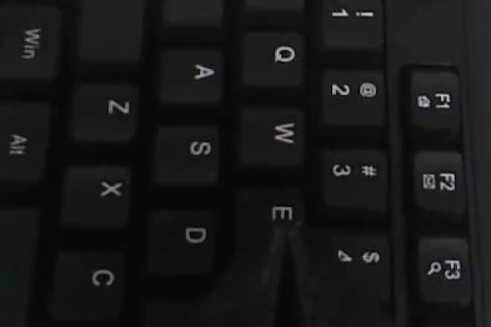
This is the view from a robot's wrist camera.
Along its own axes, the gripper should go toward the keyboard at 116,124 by 3.8 centimetres to the left and 2.5 centimetres up.
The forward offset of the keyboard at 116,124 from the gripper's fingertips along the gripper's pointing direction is 3.3 centimetres.
